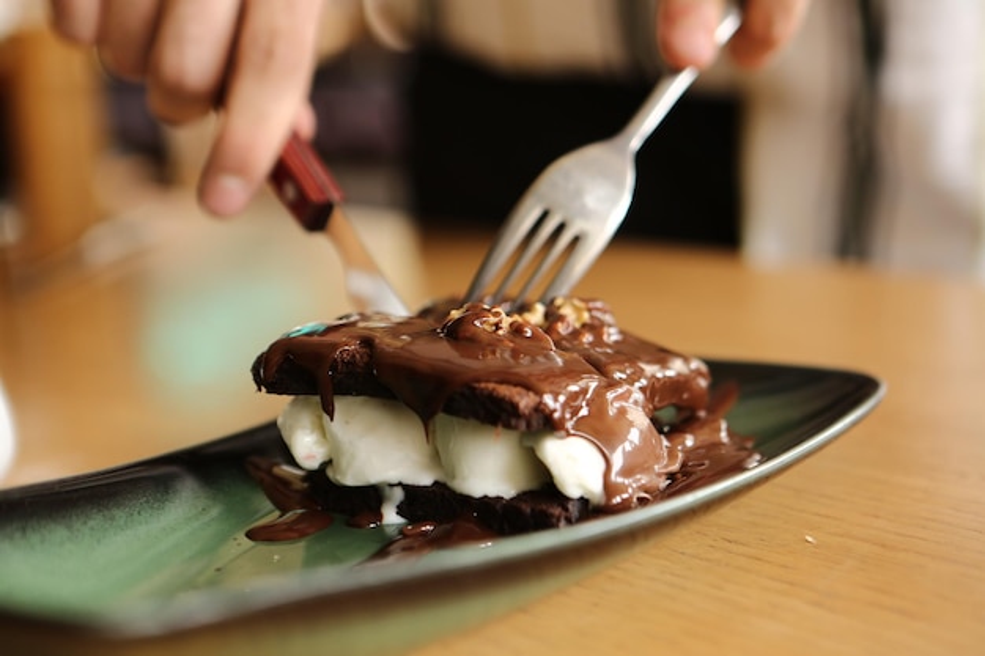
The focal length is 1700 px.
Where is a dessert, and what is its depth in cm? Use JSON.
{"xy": [493, 416], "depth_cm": 33.0}
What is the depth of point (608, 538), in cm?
30.9
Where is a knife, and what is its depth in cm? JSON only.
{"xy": [332, 222], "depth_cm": 45.1}
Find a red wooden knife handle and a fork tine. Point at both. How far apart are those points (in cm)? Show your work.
Red wooden knife handle: at (306, 184), depth ≈ 45.6 cm
Fork tine: at (505, 244), depth ≈ 42.0 cm
Difference across the image ≈ 5.6 cm
Depth difference = 45.6 - 42.0 = 3.6 cm
Distance = sqrt(difference across the image^2 + depth difference^2) = sqrt(5.6^2 + 3.6^2) = 6.7 cm
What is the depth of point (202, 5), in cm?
45.2
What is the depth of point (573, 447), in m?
0.335
